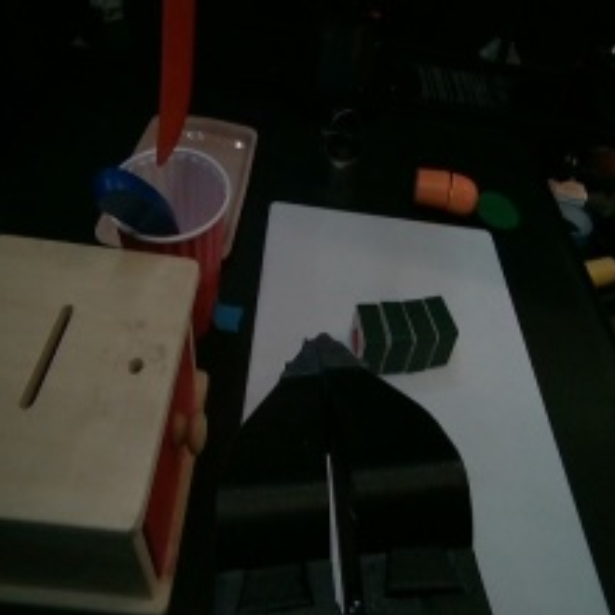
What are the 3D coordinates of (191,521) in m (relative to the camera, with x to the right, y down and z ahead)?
(-0.019, 0.027, 0.073)

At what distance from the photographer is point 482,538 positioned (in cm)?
29.4

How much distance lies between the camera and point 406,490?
0.236 ft

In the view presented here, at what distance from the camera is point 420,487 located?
0.072 m

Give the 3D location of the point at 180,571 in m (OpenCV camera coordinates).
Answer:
(-0.021, 0.033, 0.073)

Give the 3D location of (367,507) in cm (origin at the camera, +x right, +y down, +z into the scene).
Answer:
(1.0, 2.5, 7.1)

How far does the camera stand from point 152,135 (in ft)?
1.694

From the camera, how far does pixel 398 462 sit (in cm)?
7.5

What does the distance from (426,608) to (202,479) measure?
0.039 m

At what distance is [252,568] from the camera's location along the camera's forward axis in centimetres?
7.3

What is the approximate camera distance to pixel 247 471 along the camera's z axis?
0.260 ft

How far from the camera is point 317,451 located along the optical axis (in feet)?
0.314

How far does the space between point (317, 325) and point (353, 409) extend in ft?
0.967

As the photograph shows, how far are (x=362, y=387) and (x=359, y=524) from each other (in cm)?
3.5

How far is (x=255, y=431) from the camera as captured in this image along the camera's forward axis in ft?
0.298
